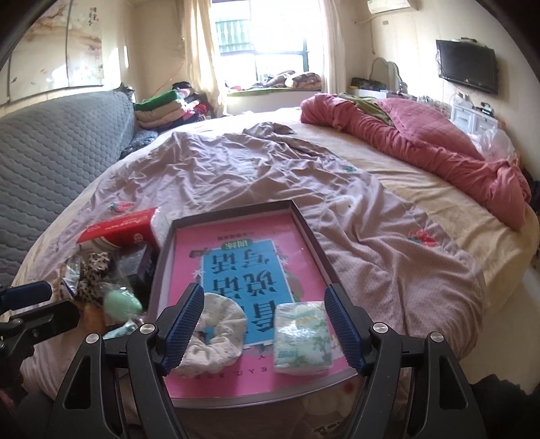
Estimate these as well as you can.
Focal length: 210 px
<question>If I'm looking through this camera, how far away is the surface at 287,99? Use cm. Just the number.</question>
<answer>256.8</answer>
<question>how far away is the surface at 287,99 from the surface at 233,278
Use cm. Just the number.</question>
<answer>303.9</answer>
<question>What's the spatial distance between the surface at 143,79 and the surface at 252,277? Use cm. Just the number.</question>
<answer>304.9</answer>
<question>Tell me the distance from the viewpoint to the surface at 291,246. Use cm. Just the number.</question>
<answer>31.9</answer>
